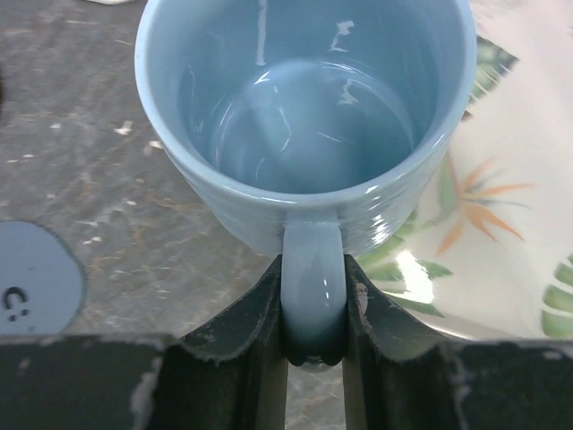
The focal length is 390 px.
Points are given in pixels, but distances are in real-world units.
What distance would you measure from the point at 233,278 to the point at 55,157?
0.145 m

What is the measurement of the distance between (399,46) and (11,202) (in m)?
0.261

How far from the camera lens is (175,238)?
25.6 cm

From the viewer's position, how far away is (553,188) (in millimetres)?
239

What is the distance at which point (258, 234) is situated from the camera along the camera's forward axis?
0.123 m

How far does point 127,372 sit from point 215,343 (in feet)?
0.131

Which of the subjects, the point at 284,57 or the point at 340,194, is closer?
the point at 340,194

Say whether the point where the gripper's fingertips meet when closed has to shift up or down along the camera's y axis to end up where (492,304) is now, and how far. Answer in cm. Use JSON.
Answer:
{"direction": "down", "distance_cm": 3.7}

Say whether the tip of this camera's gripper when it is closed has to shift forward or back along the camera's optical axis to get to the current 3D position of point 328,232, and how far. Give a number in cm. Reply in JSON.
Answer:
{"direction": "back", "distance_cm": 4.7}

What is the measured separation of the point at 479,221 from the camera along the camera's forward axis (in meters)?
0.240

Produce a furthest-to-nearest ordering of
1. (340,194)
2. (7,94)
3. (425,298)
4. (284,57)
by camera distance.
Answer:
1. (7,94)
2. (425,298)
3. (284,57)
4. (340,194)

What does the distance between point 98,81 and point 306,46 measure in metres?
0.185

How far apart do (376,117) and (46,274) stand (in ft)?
0.739

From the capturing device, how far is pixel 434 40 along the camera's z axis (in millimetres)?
113

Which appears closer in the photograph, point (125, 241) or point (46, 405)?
point (46, 405)

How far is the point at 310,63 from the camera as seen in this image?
163 mm

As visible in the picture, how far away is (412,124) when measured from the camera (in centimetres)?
15.1

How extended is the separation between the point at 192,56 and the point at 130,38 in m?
0.189

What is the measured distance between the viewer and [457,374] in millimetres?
35

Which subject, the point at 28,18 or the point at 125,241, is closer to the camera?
the point at 125,241

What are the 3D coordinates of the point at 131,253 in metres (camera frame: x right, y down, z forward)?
(-0.099, 0.025, 0.256)

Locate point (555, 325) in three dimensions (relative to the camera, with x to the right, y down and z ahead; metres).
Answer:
(0.169, 0.070, 0.227)

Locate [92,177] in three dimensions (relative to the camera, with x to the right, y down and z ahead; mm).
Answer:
(-127, -25, 266)

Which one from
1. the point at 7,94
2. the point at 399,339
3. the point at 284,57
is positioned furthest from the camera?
the point at 7,94

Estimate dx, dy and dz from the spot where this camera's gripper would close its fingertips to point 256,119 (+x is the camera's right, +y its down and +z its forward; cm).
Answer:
(-2.4, -5.9, 1.7)

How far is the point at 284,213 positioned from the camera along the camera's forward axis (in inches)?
3.93

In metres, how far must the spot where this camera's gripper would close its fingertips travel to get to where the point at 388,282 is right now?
0.107
